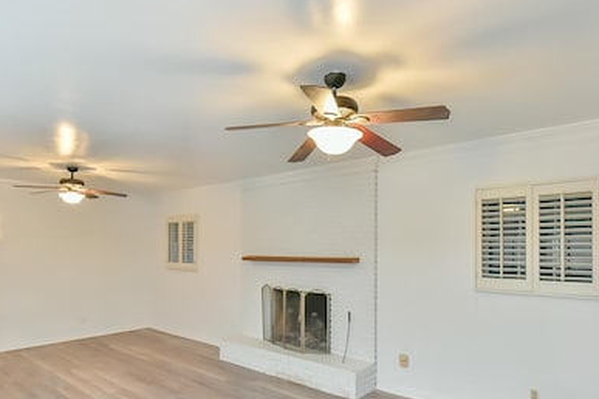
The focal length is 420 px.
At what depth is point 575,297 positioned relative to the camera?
10.5 feet

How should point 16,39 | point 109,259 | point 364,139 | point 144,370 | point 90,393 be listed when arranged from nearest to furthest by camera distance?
point 16,39 → point 364,139 → point 90,393 → point 144,370 → point 109,259

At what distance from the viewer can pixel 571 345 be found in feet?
10.5

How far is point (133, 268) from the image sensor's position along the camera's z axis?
7.21 metres

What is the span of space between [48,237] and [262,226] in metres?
3.32

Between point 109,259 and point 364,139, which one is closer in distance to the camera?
point 364,139

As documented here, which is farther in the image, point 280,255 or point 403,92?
point 280,255

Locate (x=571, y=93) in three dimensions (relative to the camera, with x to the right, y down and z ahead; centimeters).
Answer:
(169, -64, 270)

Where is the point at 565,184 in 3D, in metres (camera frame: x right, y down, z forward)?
(2.07, -0.10, 3.32)

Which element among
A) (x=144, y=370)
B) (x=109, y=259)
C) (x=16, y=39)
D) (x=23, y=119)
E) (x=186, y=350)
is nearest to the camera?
(x=16, y=39)

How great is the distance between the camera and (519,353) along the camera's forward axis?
3.45m

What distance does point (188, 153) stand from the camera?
14.0ft

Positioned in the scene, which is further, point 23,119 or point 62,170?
point 62,170

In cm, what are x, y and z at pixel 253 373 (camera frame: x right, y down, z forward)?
(-55, 207, 479)

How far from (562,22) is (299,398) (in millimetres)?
3641

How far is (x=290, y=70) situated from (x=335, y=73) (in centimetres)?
24

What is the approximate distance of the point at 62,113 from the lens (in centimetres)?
301

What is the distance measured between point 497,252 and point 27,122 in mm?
3946

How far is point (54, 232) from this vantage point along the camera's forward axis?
248 inches

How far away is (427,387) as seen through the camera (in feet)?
12.9

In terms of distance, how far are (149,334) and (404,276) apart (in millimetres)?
4575

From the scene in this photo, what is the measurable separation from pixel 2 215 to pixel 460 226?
5932mm

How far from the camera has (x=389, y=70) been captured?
231 centimetres
